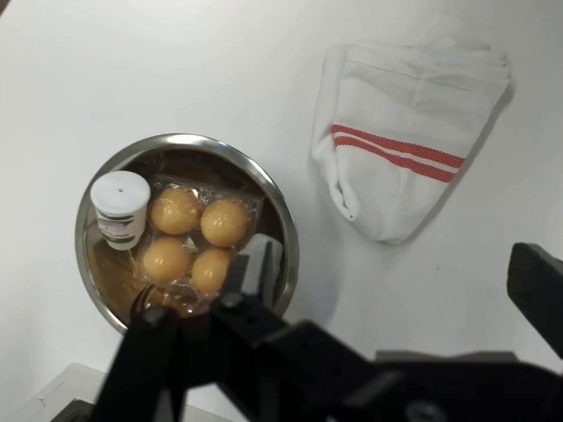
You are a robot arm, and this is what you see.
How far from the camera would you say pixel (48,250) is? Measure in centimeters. 48.6
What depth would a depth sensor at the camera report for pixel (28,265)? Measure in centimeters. 49.5
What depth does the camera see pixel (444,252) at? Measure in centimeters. 39.3
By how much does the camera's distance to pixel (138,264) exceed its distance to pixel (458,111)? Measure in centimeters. 7.1
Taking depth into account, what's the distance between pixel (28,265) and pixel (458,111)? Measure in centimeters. 47.3
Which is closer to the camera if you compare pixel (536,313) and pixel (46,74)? pixel (536,313)
